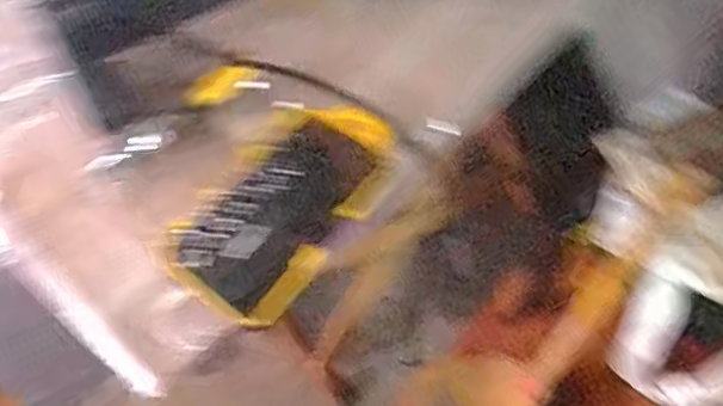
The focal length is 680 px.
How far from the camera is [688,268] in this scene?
3.005 ft

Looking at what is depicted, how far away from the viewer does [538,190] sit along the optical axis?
4.053 ft

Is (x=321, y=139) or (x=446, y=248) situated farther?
(x=446, y=248)

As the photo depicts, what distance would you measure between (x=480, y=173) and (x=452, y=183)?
6.5 cm

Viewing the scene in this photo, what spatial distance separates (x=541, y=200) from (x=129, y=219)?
0.842 metres

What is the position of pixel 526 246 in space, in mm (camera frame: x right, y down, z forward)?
(308, 81, 1262)

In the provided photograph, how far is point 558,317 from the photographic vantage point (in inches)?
41.09

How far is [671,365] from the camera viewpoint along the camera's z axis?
98.0 centimetres

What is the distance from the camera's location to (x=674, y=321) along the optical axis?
3.114 feet

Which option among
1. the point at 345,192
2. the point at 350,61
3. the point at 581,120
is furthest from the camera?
the point at 581,120

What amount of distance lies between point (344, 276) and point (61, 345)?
56.7 centimetres

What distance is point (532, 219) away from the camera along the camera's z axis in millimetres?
1253

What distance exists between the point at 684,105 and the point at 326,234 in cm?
73.4

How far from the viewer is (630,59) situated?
1.101m

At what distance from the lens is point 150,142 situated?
60.9cm

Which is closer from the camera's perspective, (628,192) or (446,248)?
(628,192)

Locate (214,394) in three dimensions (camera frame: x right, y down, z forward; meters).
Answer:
(-0.283, 0.368, 1.300)

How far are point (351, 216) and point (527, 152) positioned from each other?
2.343ft

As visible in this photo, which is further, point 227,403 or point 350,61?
point 227,403

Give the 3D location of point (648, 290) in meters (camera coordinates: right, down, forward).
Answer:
(0.398, 0.122, 0.939)

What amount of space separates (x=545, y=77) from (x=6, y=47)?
82.9 centimetres

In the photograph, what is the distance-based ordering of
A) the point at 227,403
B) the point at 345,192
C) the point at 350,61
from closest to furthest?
the point at 345,192, the point at 350,61, the point at 227,403

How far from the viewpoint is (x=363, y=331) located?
1279mm
